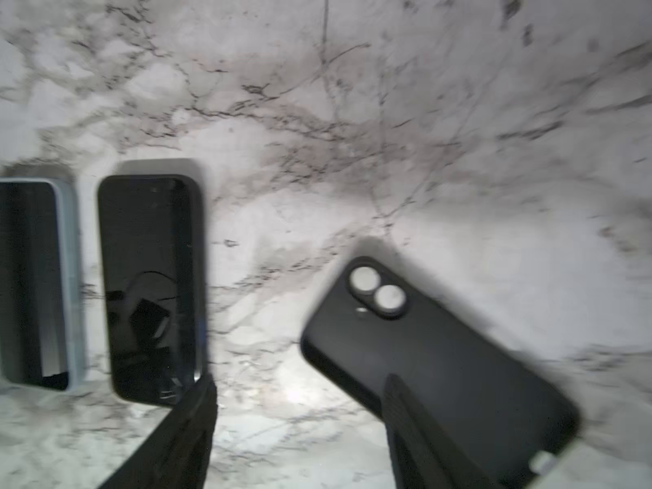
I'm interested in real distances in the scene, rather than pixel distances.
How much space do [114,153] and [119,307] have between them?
3.98 inches

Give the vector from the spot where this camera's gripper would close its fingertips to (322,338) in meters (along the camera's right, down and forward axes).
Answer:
(0.006, 0.009, 0.084)

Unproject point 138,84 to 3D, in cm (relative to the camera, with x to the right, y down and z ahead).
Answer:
(-12.7, -10.1, 17.0)

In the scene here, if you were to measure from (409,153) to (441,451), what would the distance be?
0.443 ft

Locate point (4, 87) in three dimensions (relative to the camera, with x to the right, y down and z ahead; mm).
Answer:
(-241, -110, 178)

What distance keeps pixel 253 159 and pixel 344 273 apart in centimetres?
8.9

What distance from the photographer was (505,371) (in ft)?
0.551

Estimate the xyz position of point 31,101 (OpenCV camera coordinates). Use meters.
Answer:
(-0.217, -0.099, 0.178)

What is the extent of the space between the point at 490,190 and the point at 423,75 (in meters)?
0.071

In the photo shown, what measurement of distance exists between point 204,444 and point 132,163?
0.174m

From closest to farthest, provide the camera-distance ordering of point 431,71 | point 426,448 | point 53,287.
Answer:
point 426,448
point 431,71
point 53,287

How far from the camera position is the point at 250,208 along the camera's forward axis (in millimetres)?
173

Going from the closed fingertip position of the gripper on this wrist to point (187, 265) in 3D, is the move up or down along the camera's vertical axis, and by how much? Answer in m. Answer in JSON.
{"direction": "up", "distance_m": 0.035}

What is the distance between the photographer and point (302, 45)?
0.522 ft

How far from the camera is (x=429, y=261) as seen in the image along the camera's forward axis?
16.8 cm

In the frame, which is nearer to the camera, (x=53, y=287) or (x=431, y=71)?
(x=431, y=71)

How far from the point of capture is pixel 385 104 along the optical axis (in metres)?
0.159

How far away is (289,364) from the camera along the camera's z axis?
0.600ft

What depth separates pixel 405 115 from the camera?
0.159 metres

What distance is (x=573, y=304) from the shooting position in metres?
0.164

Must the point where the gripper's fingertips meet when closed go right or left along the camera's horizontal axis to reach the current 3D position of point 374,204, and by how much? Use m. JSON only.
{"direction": "right", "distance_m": 0.038}

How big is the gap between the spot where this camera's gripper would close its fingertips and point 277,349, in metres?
0.092

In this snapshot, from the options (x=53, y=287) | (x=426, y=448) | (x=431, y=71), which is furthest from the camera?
(x=53, y=287)

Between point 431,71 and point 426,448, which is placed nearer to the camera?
point 426,448

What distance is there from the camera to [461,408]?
176 millimetres

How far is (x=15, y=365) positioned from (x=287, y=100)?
277mm

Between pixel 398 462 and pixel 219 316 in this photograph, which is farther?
pixel 219 316
